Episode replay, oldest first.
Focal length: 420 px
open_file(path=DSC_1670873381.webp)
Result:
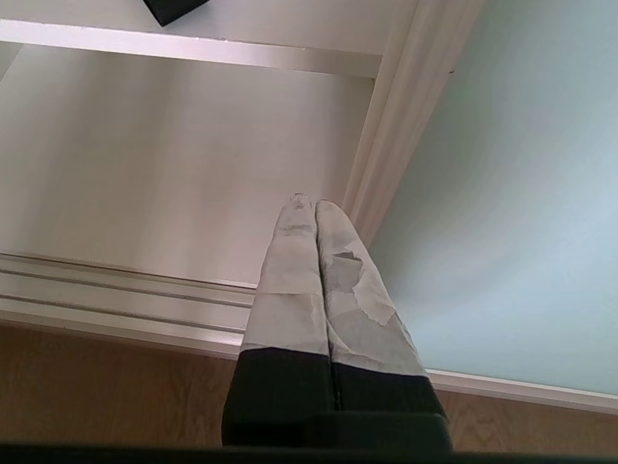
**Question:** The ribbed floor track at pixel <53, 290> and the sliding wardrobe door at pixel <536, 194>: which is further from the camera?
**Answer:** ribbed floor track

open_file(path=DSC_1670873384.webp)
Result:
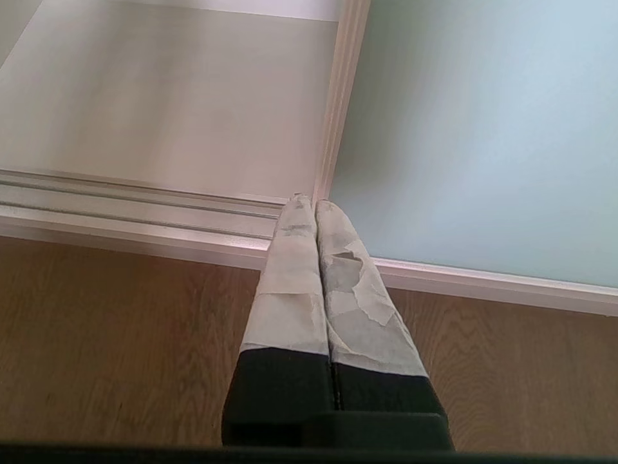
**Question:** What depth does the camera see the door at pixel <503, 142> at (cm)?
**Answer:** 45.9

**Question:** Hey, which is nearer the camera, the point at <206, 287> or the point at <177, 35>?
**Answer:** point at <206, 287>

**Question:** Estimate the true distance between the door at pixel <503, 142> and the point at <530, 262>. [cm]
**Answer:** 35.2

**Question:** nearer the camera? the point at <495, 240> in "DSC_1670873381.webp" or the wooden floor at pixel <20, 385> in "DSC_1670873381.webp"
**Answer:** point at <495, 240> in "DSC_1670873381.webp"

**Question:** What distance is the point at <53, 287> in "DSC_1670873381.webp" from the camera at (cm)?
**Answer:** 68.4

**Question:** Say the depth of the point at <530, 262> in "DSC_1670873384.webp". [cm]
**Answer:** 73.0

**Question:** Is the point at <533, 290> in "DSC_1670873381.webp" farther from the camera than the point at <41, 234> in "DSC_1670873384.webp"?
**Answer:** no

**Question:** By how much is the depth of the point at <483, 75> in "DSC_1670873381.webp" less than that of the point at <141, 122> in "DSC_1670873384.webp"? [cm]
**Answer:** 67.6

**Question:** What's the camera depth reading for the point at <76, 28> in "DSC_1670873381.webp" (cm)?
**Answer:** 26.1

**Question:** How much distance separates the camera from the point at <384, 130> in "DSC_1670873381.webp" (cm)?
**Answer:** 20.8

